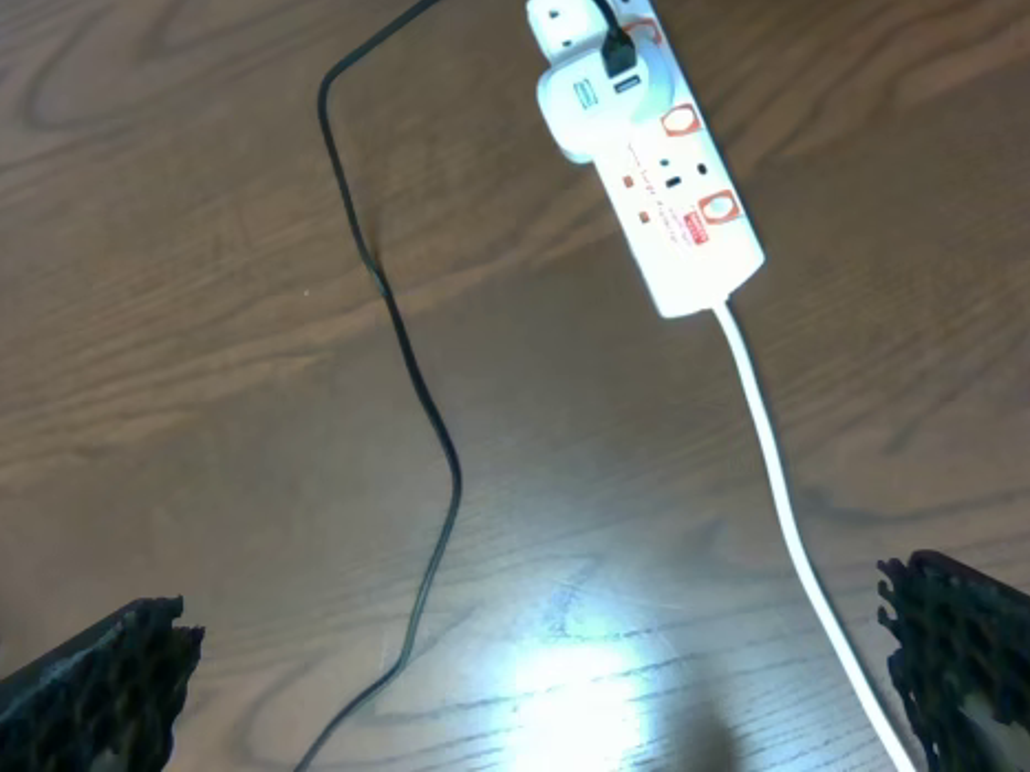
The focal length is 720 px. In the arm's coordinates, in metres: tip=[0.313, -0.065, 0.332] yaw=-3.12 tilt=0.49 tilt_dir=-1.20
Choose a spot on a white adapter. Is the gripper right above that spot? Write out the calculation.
White adapter: pixel (627, 120)
Going straight down, the gripper lands at: (614, 447)
Gap right in the image ≈ 0.010 m
Gap up in the image ≈ 0.175 m
Image right, in the arm's axes = (cos(yaw), sin(yaw)) = (cos(-3.12), sin(-3.12)) = (-1.000, -0.022)
Image up, in the arm's axes = (-sin(yaw), cos(yaw)) = (0.022, -1.000)
Move = gap right × image right + gap up × image up = 0.010 × (-1.000, -0.022) + 0.175 × (0.022, -1.000) = (-0.006, -0.175) m
Target = tip + move = (0.313, -0.065) + (-0.006, -0.175) = (0.307, -0.240) m
Distance to move = √((-0.006)² + (-0.175)²) = 0.175 m
Lined up (within 0.02 m)? 0.175 ≥ 0.02, so no
